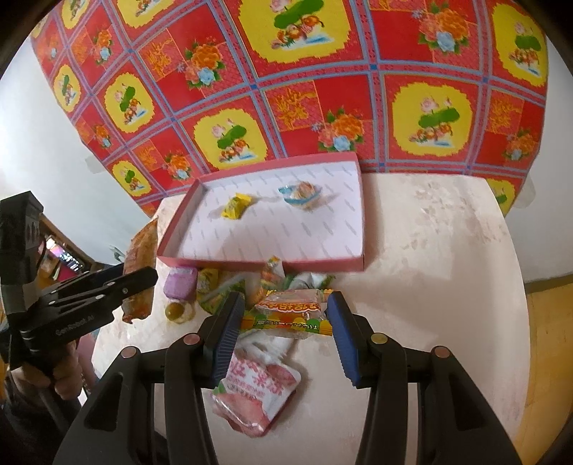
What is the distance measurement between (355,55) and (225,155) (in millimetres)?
247

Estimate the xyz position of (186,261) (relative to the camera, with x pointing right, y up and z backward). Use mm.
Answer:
(-130, -28, -261)

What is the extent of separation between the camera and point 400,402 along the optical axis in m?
0.044

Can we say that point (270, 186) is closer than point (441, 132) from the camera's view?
No

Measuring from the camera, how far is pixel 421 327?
16.3 cm

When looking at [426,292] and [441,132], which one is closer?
[426,292]

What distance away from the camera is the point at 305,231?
26.5cm

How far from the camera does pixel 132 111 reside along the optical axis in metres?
0.257

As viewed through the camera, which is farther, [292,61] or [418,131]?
[418,131]

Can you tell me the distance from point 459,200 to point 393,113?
0.462ft

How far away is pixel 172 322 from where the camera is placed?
242 millimetres

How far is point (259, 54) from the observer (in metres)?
0.188

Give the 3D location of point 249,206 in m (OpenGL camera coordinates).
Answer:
(-0.056, 0.049, -0.322)

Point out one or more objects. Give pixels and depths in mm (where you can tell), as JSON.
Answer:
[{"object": "purple candy", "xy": [181, 283], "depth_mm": 255}, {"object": "pink packet", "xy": [254, 390], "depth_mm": 148}, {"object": "blue-and-clear candy", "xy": [301, 193]}, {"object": "yellow candy", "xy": [236, 206], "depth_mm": 309}, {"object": "yellow jelly cup", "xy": [177, 311], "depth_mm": 238}]

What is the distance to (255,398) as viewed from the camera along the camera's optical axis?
0.143 m

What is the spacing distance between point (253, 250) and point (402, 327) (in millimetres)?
191

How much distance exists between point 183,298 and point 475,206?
0.392 metres

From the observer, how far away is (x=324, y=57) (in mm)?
180
